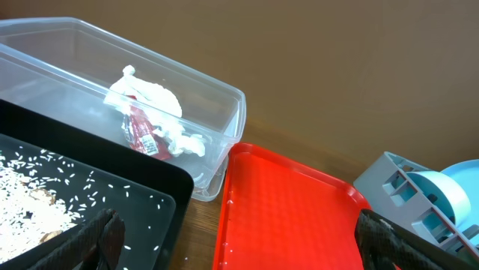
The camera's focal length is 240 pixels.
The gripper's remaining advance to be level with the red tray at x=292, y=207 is 23.3 cm.
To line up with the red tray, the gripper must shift right.
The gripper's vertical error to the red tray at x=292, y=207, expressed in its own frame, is 20.6 cm down.
